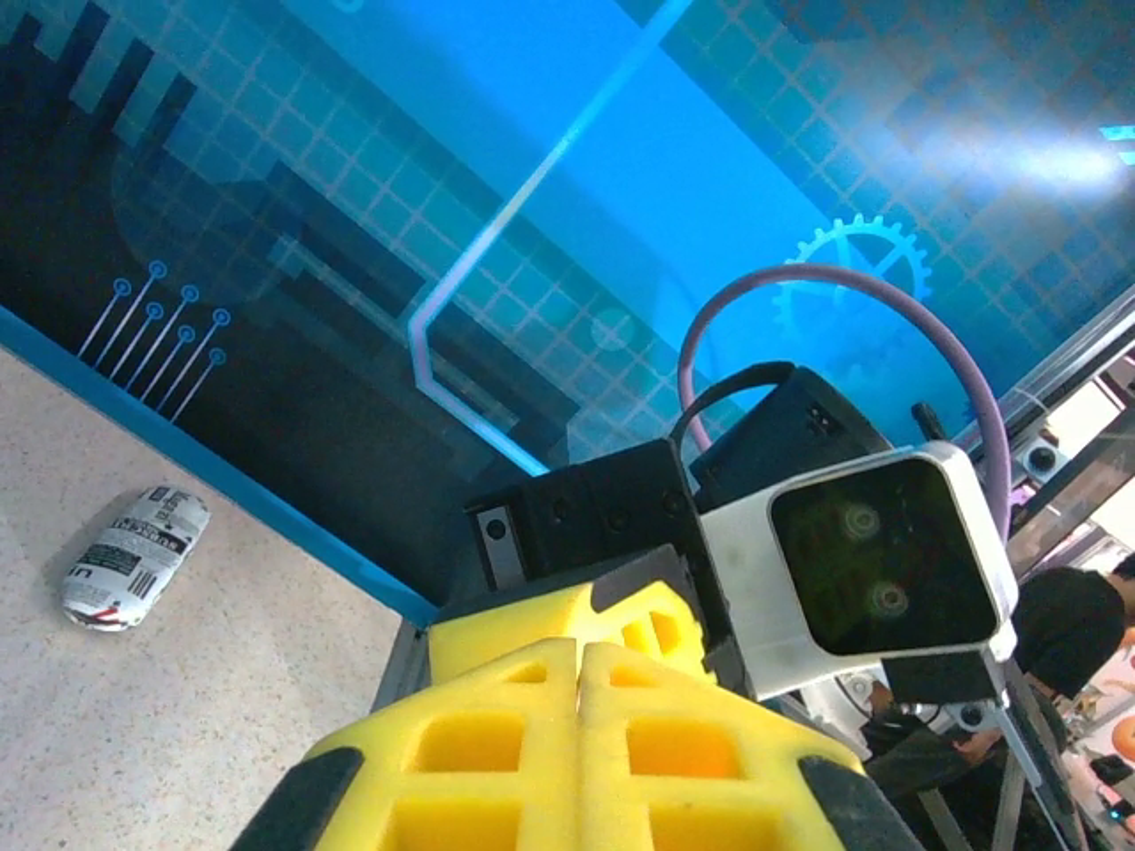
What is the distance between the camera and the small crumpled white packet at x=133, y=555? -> about 52.7 cm
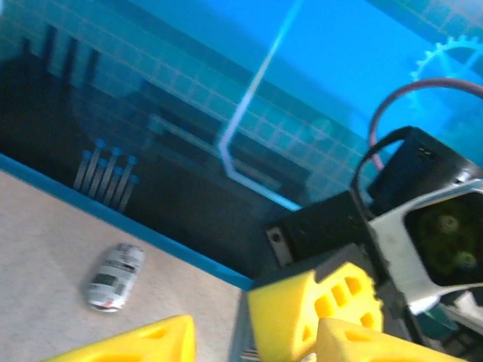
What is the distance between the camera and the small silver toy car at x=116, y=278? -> about 58.1 cm
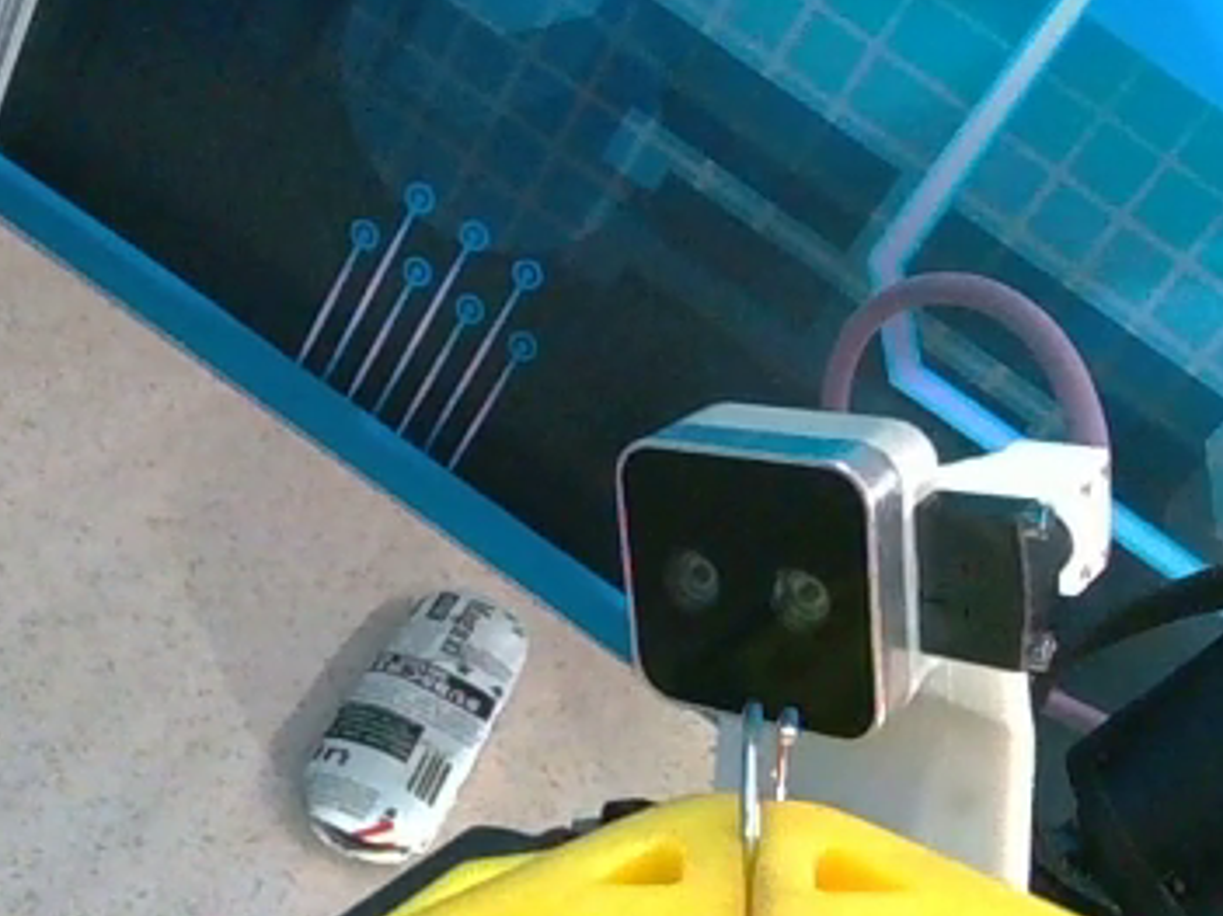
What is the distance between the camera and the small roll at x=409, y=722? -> about 57.3 cm
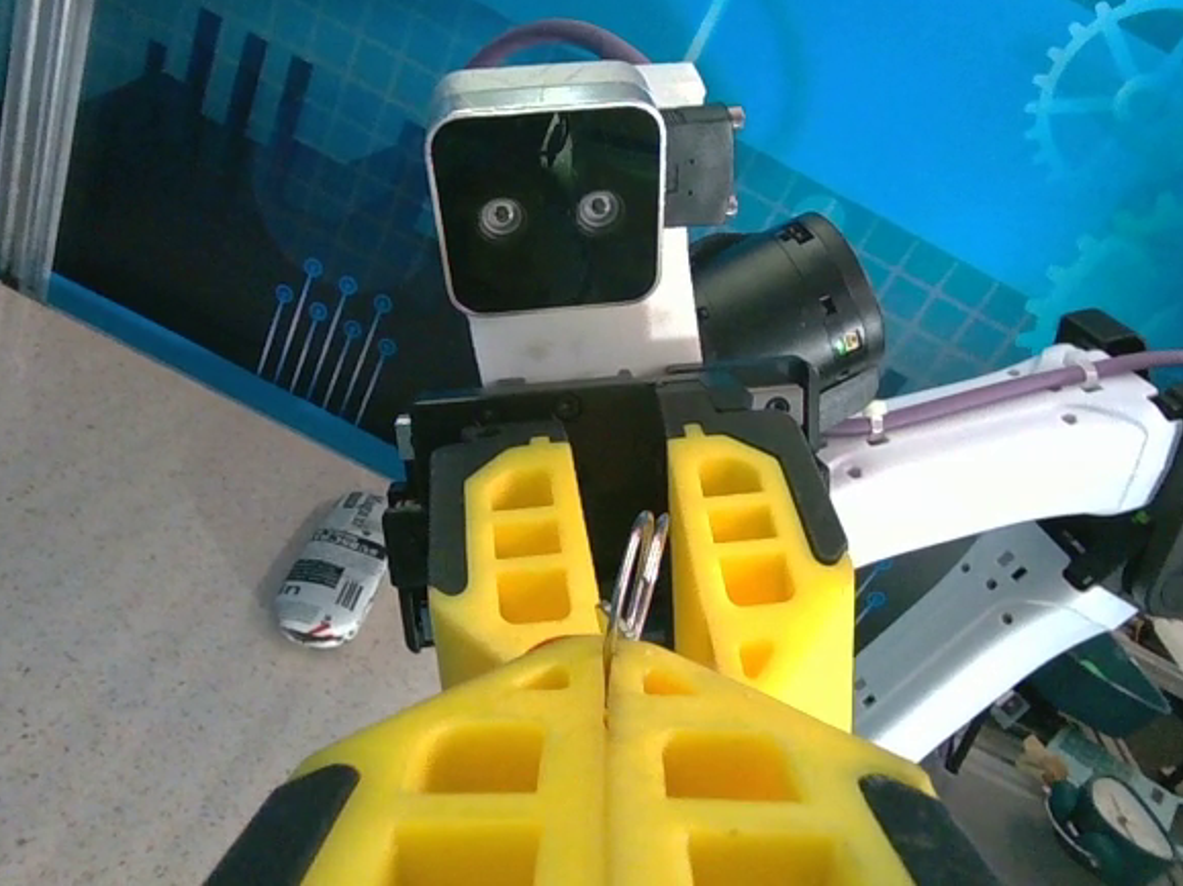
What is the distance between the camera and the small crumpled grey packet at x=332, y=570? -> about 57.1 cm
